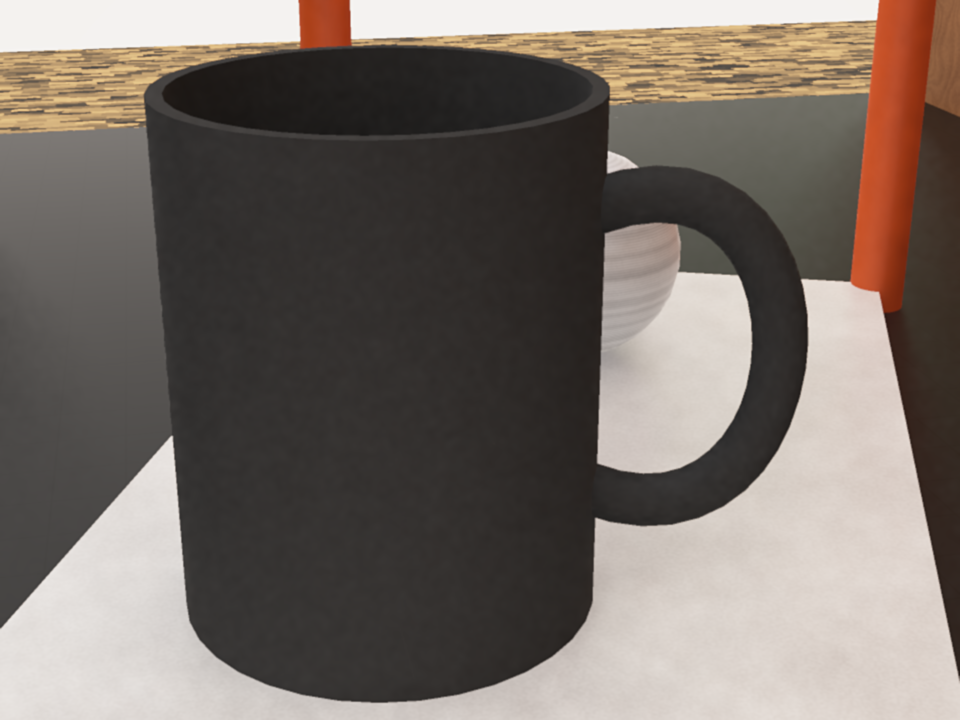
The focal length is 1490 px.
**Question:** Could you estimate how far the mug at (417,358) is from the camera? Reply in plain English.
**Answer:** The camera is separated from the mug at (417,358) by 236 mm.

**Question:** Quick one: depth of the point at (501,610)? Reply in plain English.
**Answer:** The depth at the point at (501,610) is 259 mm.

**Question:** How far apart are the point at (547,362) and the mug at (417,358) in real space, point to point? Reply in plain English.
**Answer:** Measured in 3D, the distance from the point at (547,362) to the mug at (417,358) is 25 mm.

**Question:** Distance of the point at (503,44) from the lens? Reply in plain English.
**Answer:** In this image, the depth of the point at (503,44) is roughly 4918 mm.

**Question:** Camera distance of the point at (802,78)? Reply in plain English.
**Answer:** Along the camera's viewing axis, the point at (802,78) is 4397 mm out.

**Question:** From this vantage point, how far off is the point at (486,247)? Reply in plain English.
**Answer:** The camera is separated from the point at (486,247) by 233 mm.

